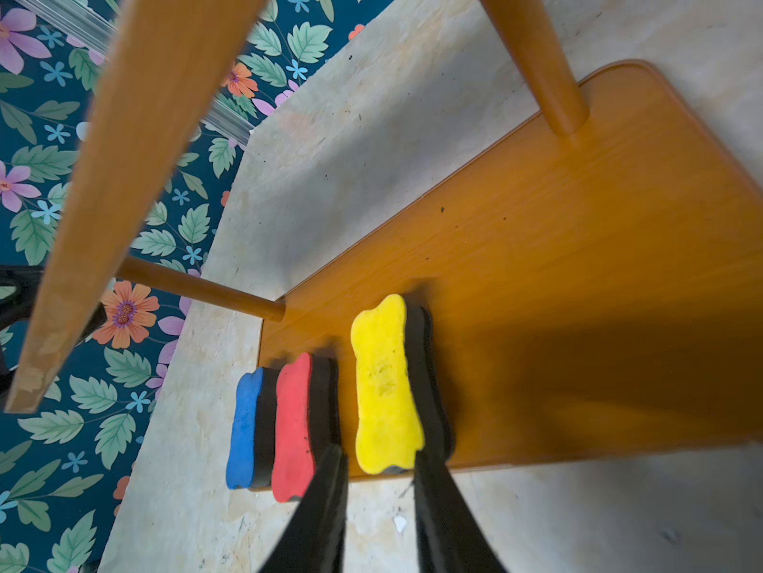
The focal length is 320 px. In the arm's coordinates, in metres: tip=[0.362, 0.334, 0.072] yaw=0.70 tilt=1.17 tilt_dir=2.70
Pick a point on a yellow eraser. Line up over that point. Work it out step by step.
Yellow eraser: at (387, 392)
Where the gripper would land: (464, 467)
Offset right in the picture ≈ -0.019 m
Offset up in the picture ≈ 0.027 m
Picture right, in the arm's axes = (cos(yaw), sin(yaw)) = (cos(0.70), sin(0.70)) = (0.765, 0.644)
Picture up, in the arm's axes = (-sin(yaw), cos(yaw)) = (-0.644, 0.765)
Move = offset right × picture right + offset up × picture up = -0.019 × (0.765, 0.644) + 0.027 × (-0.644, 0.765) = (-0.032, 0.008) m
Target = tip + move = (0.362, 0.334) + (-0.032, 0.008) = (0.330, 0.342) m
Length of the move = √((-0.032)² + 0.008²) = 0.033 m
Lined up already (within 0.02 m)? 0.033 ≥ 0.02, so no
